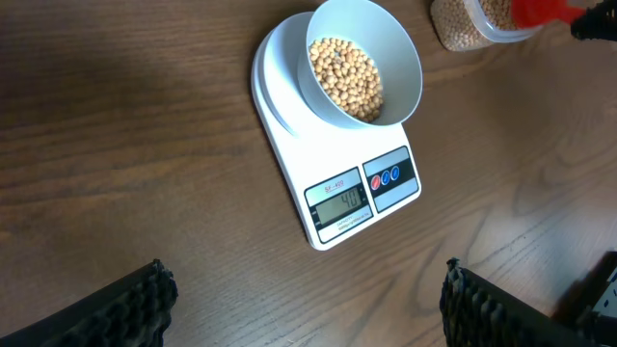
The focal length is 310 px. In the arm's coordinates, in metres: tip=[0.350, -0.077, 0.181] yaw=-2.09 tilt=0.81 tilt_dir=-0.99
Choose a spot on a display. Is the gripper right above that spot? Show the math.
Display: at (345, 201)
Spot straight below the gripper: (209, 263)
Error right in the image ~ 0.122 m
Error up in the image ~ 0.059 m
Image right, in the arm's axes = (cos(yaw), sin(yaw)) = (cos(-2.09), sin(-2.09)) = (-0.496, -0.868)
Image up, in the arm's axes = (-sin(yaw), cos(yaw)) = (0.868, -0.496)
Move = error right * image right + error up * image up = 0.122 * (-0.496, -0.868) + 0.059 * (0.868, -0.496) = (-0.009, -0.135) m
New position = tip + move = (0.350, -0.077) + (-0.009, -0.135) = (0.341, -0.212) m
Distance to move = sqrt((-0.009)**2 + (-0.135)**2) = 0.135 m
Lined up (within 0.02 m)? 0.135 >= 0.02, so no
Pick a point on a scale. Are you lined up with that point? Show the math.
Scale: at (348, 167)
Spot straight below the gripper: (209, 263)
Error right in the image ~ 0.122 m
Error up in the image ~ 0.094 m
Image right, in the arm's axes = (cos(yaw), sin(yaw)) = (cos(-2.09), sin(-2.09)) = (-0.496, -0.868)
Image up, in the arm's axes = (-sin(yaw), cos(yaw)) = (0.868, -0.496)
Move = error right * image right + error up * image up = 0.122 * (-0.496, -0.868) + 0.094 * (0.868, -0.496) = (0.021, -0.153) m
New position = tip + move = (0.350, -0.077) + (0.021, -0.153) = (0.371, -0.230) m
Distance to move = sqrt(0.021**2 + (-0.153)**2) = 0.154 m
Lined up (within 0.02 m)? 0.154 >= 0.02, so no
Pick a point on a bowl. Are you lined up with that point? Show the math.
Bowl: at (354, 20)
Spot straight below the gripper: (209, 263)
Error right in the image ~ 0.101 m
Error up in the image ~ 0.225 m
Image right, in the arm's axes = (cos(yaw), sin(yaw)) = (cos(-2.09), sin(-2.09)) = (-0.496, -0.868)
Image up, in the arm's axes = (-sin(yaw), cos(yaw)) = (0.868, -0.496)
Move = error right * image right + error up * image up = 0.101 * (-0.496, -0.868) + 0.225 * (0.868, -0.496) = (0.145, -0.199) m
New position = tip + move = (0.350, -0.077) + (0.145, -0.199) = (0.495, -0.276) m
Distance to move = sqrt(0.145**2 + (-0.199)**2) = 0.246 m
Lined up (within 0.02 m)? 0.246 >= 0.02, so no
